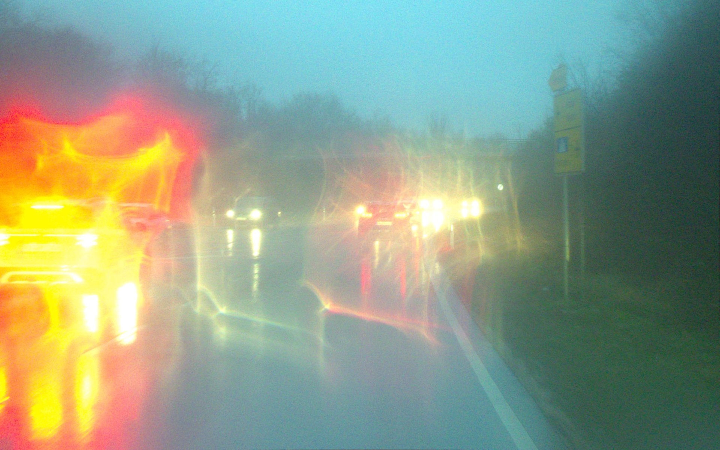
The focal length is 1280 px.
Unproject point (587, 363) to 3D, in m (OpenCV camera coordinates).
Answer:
(2.21, 1.37, 12.34)

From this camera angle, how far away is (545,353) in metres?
13.5

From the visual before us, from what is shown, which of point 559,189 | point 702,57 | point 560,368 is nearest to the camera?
point 560,368

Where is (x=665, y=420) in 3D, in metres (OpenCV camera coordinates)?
(2.20, 1.42, 9.17)

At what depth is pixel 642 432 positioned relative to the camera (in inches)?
350

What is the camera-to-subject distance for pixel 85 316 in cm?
1748

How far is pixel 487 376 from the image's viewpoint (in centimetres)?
1158

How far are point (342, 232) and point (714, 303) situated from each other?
74.0ft

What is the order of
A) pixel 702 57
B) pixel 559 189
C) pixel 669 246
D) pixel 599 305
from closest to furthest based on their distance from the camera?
pixel 559 189 → pixel 599 305 → pixel 702 57 → pixel 669 246

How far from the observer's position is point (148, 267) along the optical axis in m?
17.6

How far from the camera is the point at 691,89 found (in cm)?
2612

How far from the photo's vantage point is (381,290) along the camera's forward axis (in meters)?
41.8

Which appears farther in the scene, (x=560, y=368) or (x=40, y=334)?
(x=40, y=334)

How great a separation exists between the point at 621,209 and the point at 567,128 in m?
14.0

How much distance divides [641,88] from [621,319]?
14263mm

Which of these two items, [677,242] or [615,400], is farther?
[677,242]

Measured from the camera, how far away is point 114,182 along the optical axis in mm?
17815

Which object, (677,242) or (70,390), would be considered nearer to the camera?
(70,390)

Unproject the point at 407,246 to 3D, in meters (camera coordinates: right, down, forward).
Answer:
(1.61, 0.84, 41.56)

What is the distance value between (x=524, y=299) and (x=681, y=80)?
8.65 metres

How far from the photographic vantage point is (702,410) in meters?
9.46

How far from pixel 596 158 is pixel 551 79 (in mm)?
1867

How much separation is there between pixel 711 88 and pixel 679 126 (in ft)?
19.1
